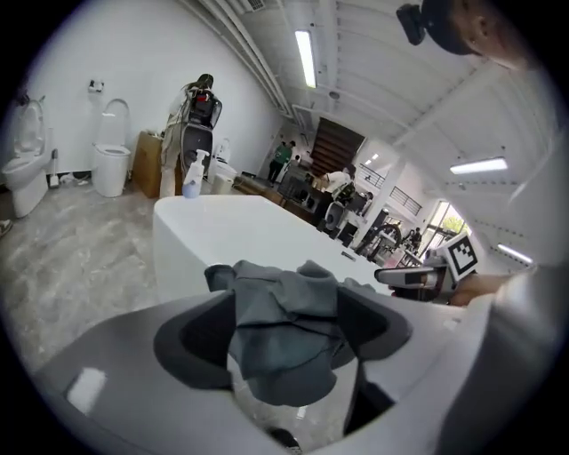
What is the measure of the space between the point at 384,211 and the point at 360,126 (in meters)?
2.146

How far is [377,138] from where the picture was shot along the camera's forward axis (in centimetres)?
241.0

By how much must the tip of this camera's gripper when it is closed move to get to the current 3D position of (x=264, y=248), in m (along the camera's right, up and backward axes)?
(-0.074, -0.009, -0.270)

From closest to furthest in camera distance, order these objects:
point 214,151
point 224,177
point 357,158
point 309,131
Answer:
point 224,177 < point 214,151 < point 357,158 < point 309,131

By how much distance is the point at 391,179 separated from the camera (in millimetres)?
2535

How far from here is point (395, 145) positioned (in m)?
2.279

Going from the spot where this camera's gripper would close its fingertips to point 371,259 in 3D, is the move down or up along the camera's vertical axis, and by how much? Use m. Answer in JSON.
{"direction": "down", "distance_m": 0.168}

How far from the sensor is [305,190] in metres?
2.919

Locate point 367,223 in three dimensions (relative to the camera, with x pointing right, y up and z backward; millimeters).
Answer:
(1829, 73, -2792)

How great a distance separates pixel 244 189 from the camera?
307.2 cm

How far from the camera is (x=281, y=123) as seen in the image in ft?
12.394

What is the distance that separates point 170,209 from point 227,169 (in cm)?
248.0

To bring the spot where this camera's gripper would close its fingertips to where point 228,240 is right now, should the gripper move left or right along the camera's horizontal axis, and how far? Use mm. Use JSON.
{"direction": "left", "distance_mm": 159}

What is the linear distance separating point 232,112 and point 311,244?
3061 mm

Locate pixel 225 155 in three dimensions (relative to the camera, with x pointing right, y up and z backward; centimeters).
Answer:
(-132.8, 152.2, -253.5)

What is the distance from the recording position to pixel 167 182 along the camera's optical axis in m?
1.071

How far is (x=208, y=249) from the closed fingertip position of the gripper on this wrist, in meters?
0.233

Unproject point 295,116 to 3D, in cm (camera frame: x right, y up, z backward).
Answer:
(24.2, 320.8, -326.2)

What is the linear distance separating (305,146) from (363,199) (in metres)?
2.901

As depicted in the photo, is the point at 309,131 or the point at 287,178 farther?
the point at 309,131

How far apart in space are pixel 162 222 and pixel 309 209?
3.052m

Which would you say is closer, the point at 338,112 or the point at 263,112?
the point at 338,112

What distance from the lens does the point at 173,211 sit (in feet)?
0.987

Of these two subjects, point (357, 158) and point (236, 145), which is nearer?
point (236, 145)

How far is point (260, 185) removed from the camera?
132.74 inches

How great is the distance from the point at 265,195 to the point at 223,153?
1371 mm

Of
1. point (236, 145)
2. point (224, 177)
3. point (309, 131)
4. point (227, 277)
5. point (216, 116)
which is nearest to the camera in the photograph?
point (227, 277)
